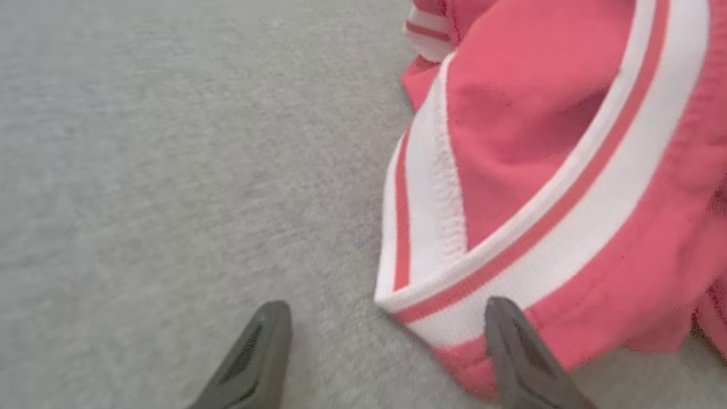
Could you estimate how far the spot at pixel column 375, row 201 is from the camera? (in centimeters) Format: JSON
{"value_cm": 14.4}
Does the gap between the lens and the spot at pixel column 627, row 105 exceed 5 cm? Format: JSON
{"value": true}
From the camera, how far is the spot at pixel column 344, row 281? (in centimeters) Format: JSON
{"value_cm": 11.9}
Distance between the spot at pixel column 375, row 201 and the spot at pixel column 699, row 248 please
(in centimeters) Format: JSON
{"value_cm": 8.3}
